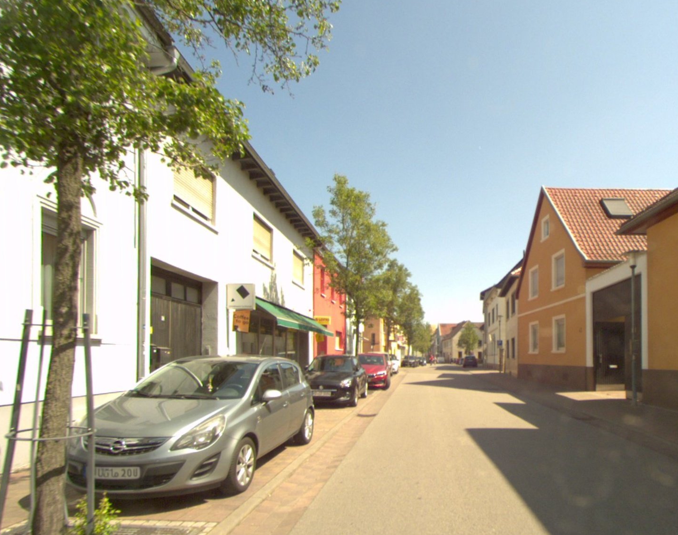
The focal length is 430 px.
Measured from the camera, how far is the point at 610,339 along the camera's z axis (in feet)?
49.5

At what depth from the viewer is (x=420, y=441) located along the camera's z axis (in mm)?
7530

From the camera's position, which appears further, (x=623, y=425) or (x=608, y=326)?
(x=608, y=326)

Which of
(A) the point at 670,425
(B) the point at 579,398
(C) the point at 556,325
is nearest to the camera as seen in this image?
(A) the point at 670,425

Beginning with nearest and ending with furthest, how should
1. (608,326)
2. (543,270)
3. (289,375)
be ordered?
(289,375) → (608,326) → (543,270)

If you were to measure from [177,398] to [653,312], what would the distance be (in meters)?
11.9

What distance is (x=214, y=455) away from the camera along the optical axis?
14.1ft

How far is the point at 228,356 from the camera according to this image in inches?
490

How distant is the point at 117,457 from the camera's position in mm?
4115

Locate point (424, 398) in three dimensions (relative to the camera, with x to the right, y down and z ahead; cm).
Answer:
(308, 469, 1480)

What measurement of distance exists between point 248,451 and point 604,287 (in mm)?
14352

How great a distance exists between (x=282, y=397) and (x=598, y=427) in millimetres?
7051

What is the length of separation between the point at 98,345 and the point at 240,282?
6.04 metres

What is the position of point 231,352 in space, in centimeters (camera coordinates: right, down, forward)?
(-285, 240, 1270)

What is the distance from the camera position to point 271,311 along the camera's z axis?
47.9ft

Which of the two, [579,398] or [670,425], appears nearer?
[670,425]

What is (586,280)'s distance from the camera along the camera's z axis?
1600 centimetres

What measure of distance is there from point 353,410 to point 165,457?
8302mm

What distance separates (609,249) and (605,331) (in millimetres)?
3617

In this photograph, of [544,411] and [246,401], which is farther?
[544,411]

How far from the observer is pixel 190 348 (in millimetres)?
11577

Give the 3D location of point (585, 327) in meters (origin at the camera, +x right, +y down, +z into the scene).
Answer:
(10.06, 2.27, 15.88)

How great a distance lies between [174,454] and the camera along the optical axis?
13.7ft
